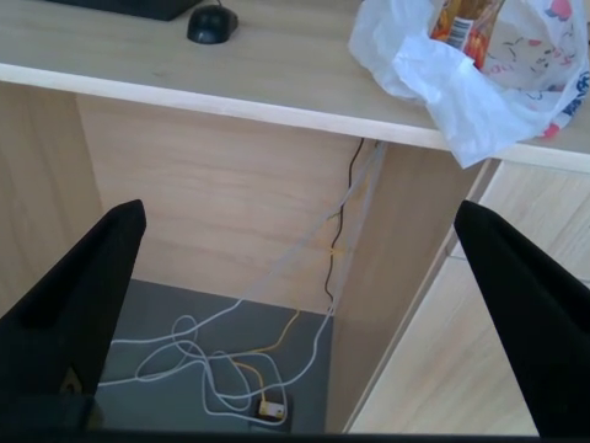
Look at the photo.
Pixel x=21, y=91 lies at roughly 780 mm from the camera.
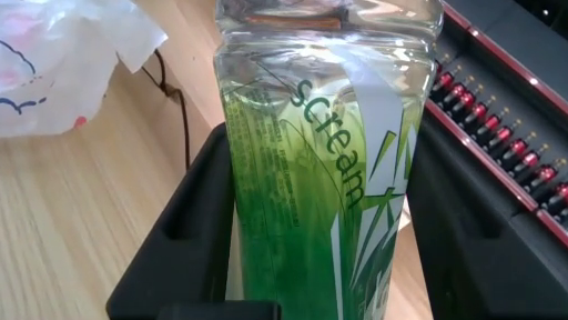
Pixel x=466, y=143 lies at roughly 1703 mm from the camera.
